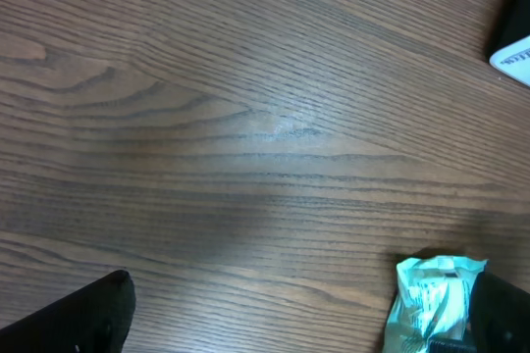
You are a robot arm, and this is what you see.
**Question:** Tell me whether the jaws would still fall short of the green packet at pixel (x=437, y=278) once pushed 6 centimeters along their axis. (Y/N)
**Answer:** Y

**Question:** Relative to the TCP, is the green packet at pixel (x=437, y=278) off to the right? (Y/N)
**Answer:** Y

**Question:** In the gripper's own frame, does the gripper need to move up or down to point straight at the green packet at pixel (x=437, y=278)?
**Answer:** down

